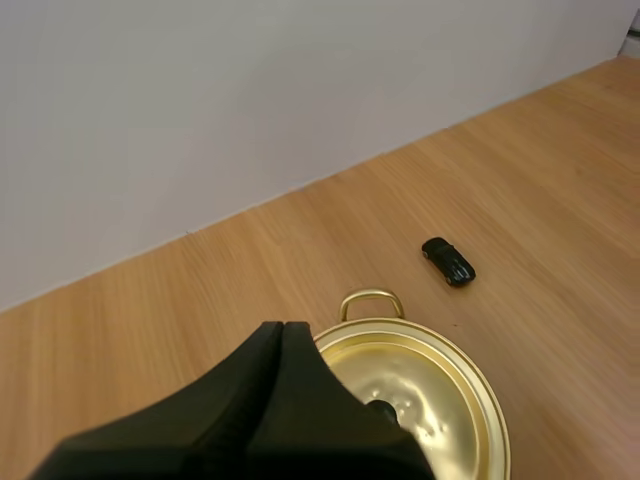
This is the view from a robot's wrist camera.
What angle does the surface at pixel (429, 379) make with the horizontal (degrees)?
3°
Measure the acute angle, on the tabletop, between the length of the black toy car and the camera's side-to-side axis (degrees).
64°
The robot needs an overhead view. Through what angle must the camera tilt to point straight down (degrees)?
39°
